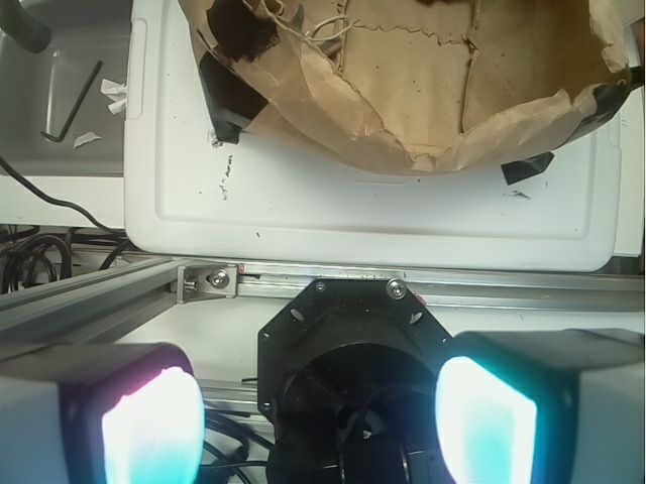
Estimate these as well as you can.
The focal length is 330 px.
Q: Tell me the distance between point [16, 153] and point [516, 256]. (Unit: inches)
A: 17.2
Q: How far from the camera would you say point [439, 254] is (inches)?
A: 10.1
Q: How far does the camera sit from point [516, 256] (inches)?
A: 10.0
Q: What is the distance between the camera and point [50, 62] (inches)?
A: 10.8
